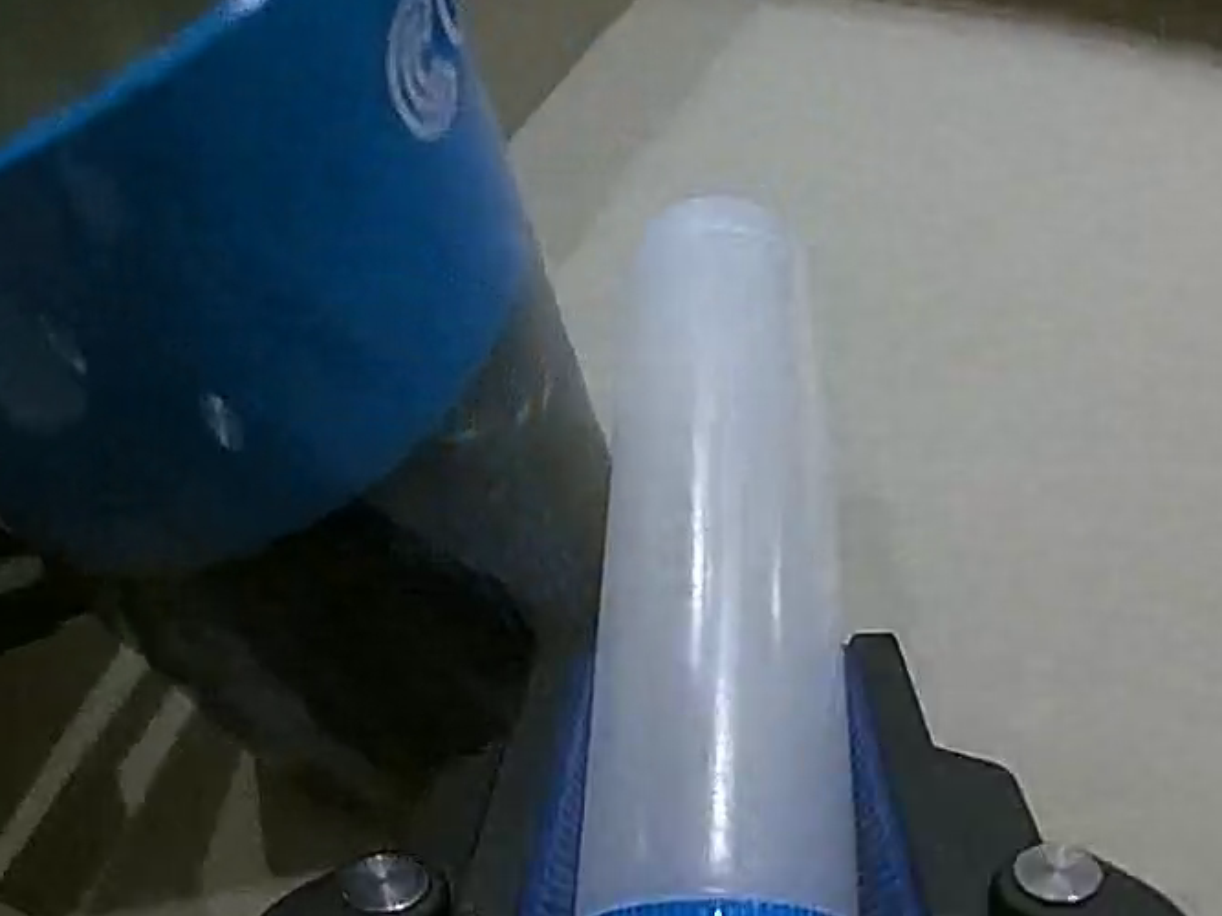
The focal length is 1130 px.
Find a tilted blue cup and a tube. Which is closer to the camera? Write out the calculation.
Tilted blue cup: at (147, 215), depth ≈ 6.5 cm
Tube: at (715, 599), depth ≈ 11.2 cm
Depths: 6.5 < 11.2
Answer: tilted blue cup
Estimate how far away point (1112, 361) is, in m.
0.178
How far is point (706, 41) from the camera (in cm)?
25.2
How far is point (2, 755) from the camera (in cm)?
14.4
